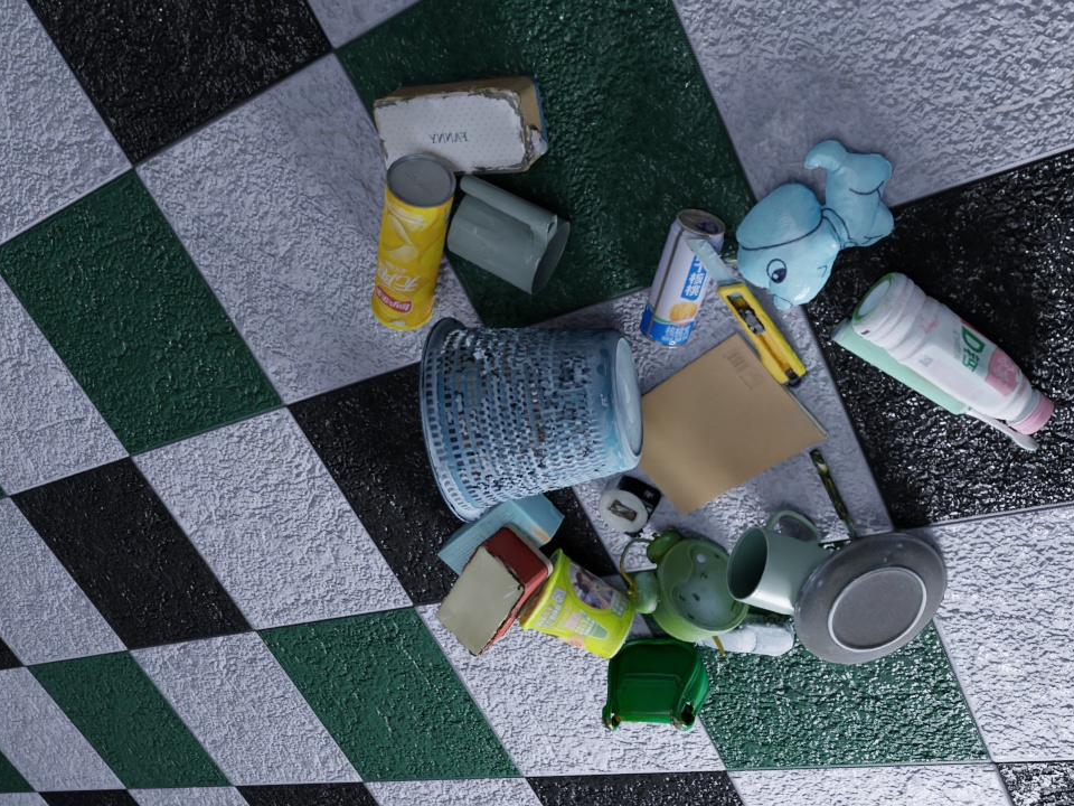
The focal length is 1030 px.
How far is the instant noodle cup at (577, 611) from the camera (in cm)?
130.3
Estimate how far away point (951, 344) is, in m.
0.925
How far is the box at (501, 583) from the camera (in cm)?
127.7
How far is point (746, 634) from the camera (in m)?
1.243
